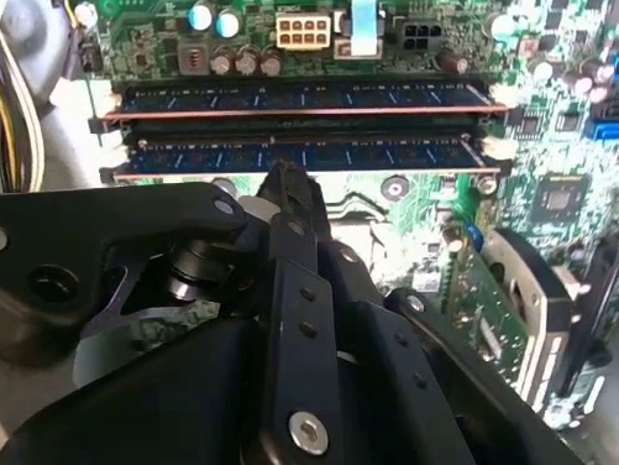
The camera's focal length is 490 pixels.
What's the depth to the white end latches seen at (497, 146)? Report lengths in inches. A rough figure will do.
Its depth is about 7 in.
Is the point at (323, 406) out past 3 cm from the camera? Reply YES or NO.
YES
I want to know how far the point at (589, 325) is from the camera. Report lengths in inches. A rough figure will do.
Looks like 10 in.
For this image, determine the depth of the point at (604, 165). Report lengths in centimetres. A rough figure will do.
Its depth is about 21 cm.
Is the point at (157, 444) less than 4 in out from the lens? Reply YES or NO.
YES
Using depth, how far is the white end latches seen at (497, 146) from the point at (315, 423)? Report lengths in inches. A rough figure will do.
roughly 6 in
